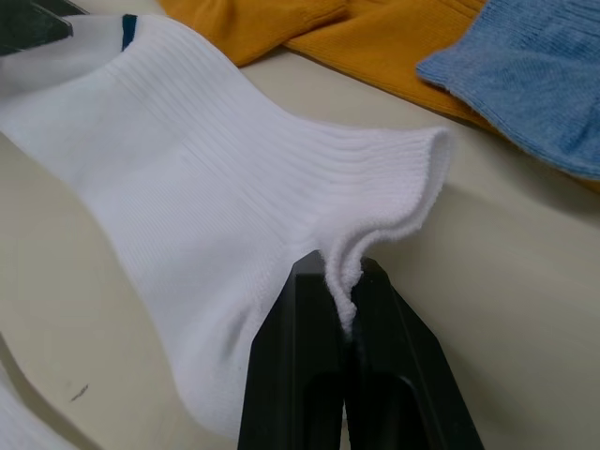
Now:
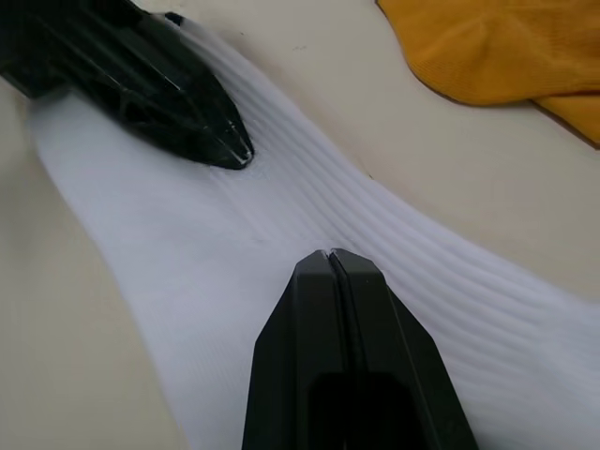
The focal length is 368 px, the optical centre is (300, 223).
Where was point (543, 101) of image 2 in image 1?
[288, 44]
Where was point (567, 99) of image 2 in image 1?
[305, 36]
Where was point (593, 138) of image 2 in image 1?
[332, 61]
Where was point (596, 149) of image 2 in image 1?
[337, 70]
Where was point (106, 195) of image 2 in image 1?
out of view
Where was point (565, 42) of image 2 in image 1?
out of view
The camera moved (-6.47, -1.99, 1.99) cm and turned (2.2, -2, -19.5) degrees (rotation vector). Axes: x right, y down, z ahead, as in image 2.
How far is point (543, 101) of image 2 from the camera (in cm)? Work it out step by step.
In image 1: (288, 44)
Lens distortion: small
Without the rotation = (288, 44) rotated by (-2.2, 2, 19.5) degrees = (358, 69)
Disparity in x = 358 − 543 = -185 px
Pixels from centre = 358 − 300 = 58 px
Depth = (focal length × move right − pixels from centre × move ahead) / disparity = (368 × (-6.47) − 58 × 1.99) / (-185) = (-2380.96 − 115.42) / (-185) = -2496.38 / (-185) = 13.5 cm
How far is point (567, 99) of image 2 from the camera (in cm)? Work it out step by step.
In image 1: (305, 36)
Lens distortion: small
Without the rotation = (305, 36) rotated by (-2.2, 2, 19.5) degrees = (376, 67)
Disparity in x = 376 − 567 = -191 px
Pixels from centre = 376 − 300 = 76 px
Depth = (focal length × move right − pixels from centre × move ahead) / disparity = (368 × (-6.47) − 76 × 1.99) / (-191) = (-2380.96 − 151.24) / (-191) = -2532.2 / (-191) = 13.3 cm
